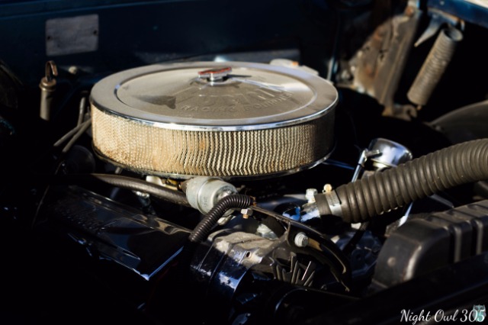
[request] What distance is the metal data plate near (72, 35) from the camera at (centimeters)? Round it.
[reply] Approx. 161 cm.
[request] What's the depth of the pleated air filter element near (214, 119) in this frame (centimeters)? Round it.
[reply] Approx. 137 cm.
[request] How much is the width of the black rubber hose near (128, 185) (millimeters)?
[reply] Approx. 18 mm.
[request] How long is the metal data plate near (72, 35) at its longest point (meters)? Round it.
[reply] Approx. 0.09 m.
